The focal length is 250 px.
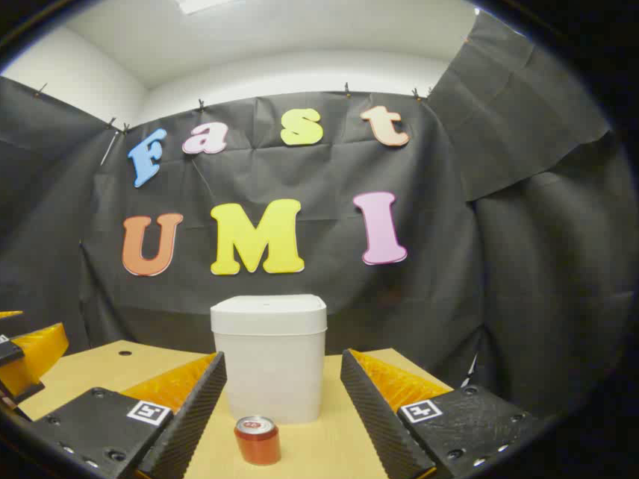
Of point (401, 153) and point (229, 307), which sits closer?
point (229, 307)

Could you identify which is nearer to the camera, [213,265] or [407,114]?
[213,265]

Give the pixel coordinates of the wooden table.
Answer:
[326,459]

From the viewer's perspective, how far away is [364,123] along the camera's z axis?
3.189ft

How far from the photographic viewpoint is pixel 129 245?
80.2 cm

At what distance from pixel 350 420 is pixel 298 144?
1.094 m

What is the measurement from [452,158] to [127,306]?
1.615 metres

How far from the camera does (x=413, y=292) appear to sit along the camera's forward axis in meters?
0.831

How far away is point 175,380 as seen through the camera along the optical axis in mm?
85

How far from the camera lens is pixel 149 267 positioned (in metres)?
0.799

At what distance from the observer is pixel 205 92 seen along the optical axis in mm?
1157

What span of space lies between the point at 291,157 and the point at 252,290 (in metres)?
0.631

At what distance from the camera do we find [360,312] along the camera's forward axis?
2.693ft

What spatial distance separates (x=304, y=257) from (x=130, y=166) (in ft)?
3.418

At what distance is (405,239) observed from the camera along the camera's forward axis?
33.53 inches

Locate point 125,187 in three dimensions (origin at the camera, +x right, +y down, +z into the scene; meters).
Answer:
(-0.935, -0.314, 0.857)

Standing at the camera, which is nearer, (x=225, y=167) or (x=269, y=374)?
(x=269, y=374)

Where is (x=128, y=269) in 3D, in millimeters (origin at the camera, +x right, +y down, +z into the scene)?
(-816, 140, 777)

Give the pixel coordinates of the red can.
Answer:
[257,439]
